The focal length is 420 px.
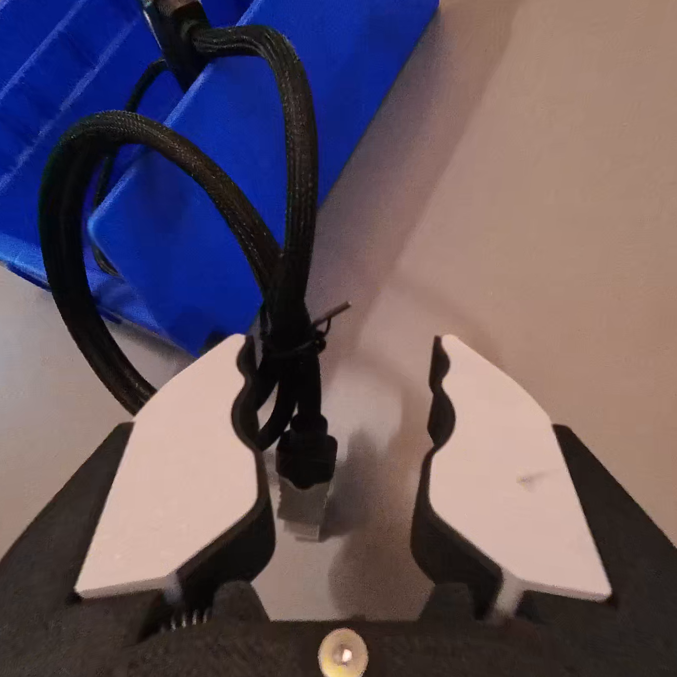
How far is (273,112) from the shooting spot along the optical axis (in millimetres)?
182

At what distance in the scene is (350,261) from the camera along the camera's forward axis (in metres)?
0.225

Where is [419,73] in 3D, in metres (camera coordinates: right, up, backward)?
(0.050, 0.162, -0.271)

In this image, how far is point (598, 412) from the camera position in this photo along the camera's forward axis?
15.5cm

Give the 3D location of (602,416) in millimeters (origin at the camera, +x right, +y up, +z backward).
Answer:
(99, -30, -154)

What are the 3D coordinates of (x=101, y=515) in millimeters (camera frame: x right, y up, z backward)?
(-40, -30, -70)

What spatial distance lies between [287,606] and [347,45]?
0.853 feet

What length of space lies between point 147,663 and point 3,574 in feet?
0.100

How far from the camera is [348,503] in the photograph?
0.170 m

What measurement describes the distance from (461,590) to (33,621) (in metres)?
0.059

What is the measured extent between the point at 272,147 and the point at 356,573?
0.181 meters

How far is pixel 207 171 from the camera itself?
0.120 m

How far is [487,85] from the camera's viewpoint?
0.247 meters

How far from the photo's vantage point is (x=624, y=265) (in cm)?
17.6

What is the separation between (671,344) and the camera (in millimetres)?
157

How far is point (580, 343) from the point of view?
0.552ft

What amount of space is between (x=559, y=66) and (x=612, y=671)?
0.907ft
